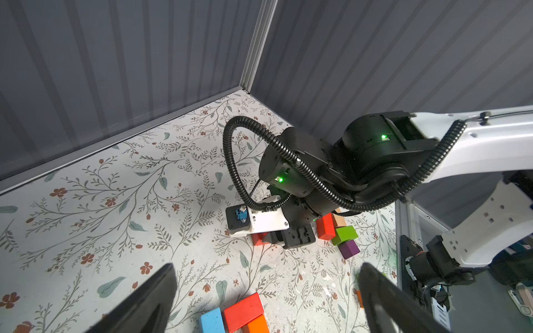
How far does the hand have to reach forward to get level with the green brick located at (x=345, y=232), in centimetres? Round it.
27 centimetres
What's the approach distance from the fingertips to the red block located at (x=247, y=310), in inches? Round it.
4 inches
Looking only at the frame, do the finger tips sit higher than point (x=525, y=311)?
yes
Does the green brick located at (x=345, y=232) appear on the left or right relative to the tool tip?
right
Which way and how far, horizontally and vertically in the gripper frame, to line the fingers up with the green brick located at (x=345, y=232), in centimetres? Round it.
right 19 centimetres; down 25 centimetres
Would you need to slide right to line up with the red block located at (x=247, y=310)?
no
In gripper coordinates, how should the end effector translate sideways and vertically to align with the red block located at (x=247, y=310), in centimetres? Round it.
left 3 centimetres; down 22 centimetres
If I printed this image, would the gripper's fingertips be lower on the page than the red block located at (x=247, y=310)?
no
